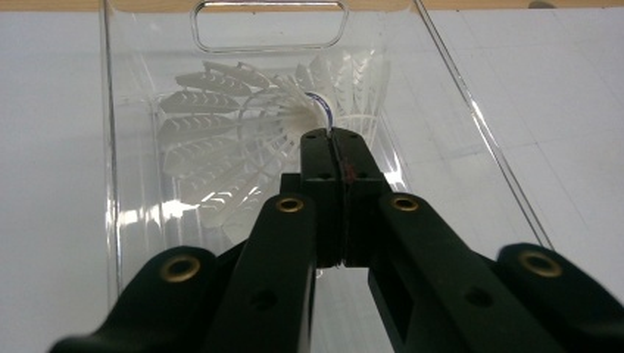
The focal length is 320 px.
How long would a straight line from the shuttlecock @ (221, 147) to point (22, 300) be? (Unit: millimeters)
115 millimeters
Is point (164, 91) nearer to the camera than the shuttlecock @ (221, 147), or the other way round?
the shuttlecock @ (221, 147)
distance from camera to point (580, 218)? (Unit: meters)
0.233 meters
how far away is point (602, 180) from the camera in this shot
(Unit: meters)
0.254 meters
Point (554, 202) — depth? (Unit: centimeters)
23.4 centimeters
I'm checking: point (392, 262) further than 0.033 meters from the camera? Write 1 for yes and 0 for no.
1
